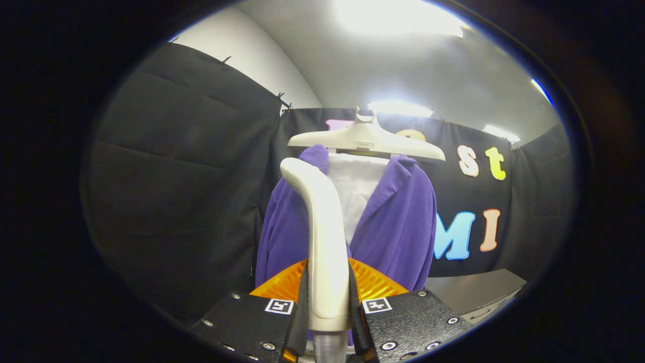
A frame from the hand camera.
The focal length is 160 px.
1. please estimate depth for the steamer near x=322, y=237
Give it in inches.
I'd say 4.7 inches.
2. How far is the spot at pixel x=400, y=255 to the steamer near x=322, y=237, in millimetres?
Roughly 221 millimetres in a straight line.
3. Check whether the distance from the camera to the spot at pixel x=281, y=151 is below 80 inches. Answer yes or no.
yes
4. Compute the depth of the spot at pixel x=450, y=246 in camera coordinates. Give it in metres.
The camera is 0.634 metres from the spot at pixel x=450, y=246.
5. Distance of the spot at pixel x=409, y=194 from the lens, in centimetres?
Its depth is about 27.8 centimetres.
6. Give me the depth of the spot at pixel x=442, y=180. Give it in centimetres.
Roughly 76.2 centimetres.
